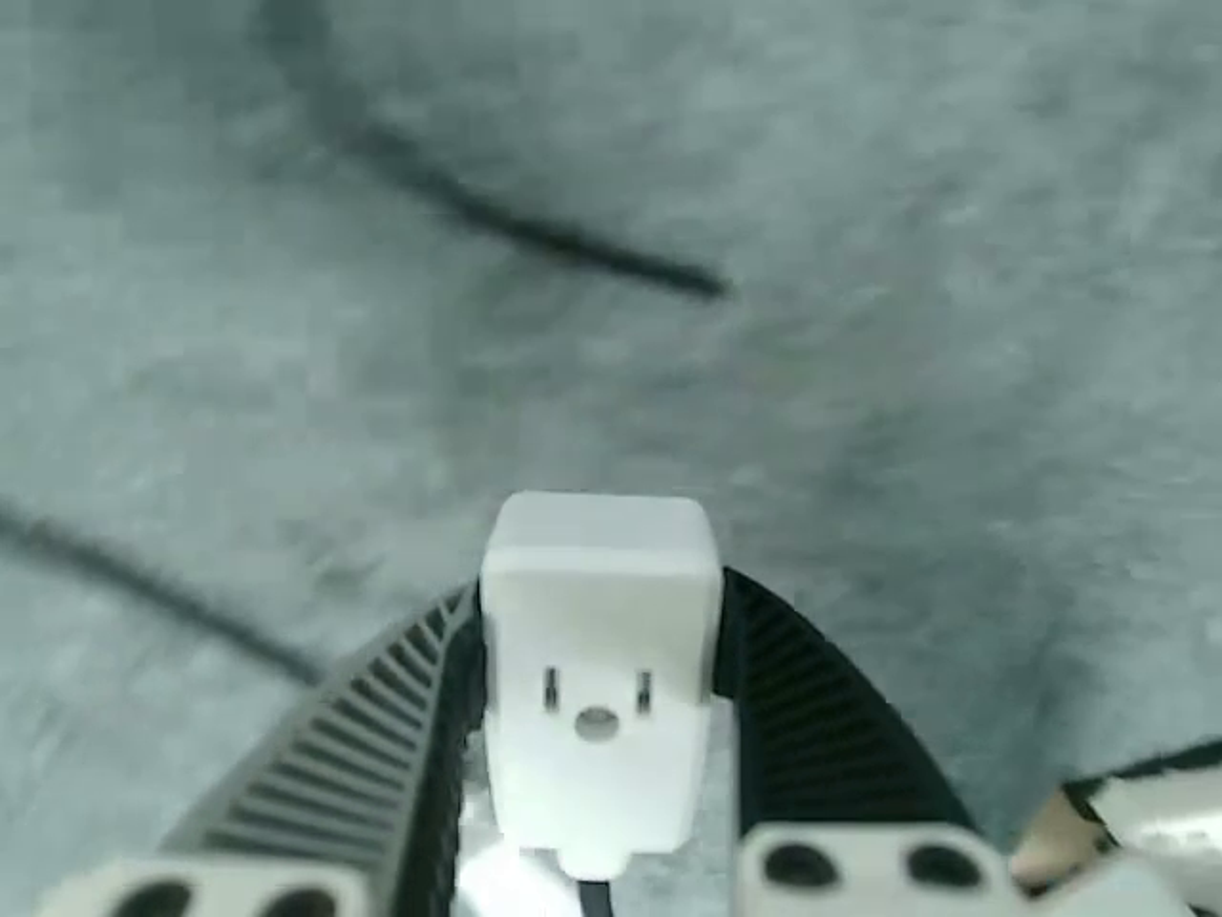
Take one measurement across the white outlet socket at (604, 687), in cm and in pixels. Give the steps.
Actual span ≈ 3.0 cm
Opposite edges: (487, 683), (712, 692)
Span in the image = √((712 - 487)² + (692 - 683)²) = 225 px
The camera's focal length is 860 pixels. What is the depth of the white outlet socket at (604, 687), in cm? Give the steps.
Distance from the camera = focal length × actual span / span in the image = 860 × 3.0 / 225 = 11.5 cm
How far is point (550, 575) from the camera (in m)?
0.110
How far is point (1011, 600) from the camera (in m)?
0.205
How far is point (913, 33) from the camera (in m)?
0.145
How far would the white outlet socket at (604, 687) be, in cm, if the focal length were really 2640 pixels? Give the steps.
Distance from the camera = focal length × actual span / span in the image = 2640 × 3.0 / 225 = 35.2 cm
